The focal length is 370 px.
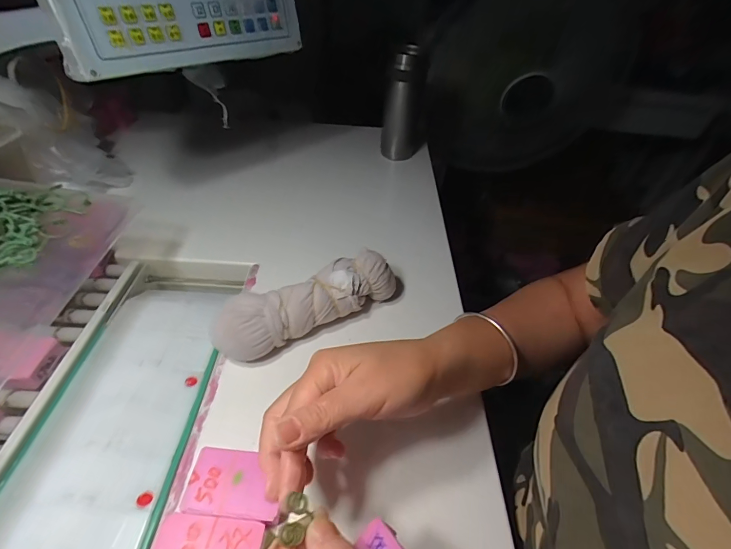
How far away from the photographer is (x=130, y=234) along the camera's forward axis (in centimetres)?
48.7

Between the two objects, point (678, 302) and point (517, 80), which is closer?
point (678, 302)

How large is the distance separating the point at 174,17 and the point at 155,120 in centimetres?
41.7

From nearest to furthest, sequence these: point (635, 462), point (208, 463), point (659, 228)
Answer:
point (635, 462) < point (659, 228) < point (208, 463)

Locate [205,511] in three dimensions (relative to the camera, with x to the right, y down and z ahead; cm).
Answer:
(-11.4, 16.8, 26.2)

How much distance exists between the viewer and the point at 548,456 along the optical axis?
0.237m

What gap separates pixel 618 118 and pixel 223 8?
105.2 centimetres

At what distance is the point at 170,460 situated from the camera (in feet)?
0.966

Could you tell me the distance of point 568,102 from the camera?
2.954 ft

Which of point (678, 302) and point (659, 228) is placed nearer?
point (678, 302)

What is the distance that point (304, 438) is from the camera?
206mm

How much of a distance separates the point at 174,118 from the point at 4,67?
0.968 ft

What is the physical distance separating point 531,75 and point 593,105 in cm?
25.0

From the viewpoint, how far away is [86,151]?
519 mm

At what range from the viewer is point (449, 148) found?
99.7 centimetres

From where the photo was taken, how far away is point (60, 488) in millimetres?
271

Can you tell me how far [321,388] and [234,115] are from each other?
0.668 m

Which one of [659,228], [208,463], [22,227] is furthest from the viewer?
[22,227]

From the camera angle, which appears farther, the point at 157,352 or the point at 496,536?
the point at 157,352

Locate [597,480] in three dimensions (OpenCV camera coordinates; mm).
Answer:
(126, 112, 201)

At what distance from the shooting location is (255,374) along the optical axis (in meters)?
0.361

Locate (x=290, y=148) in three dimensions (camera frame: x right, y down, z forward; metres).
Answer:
(-0.147, -0.245, 0.721)

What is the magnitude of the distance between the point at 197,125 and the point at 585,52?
827 millimetres
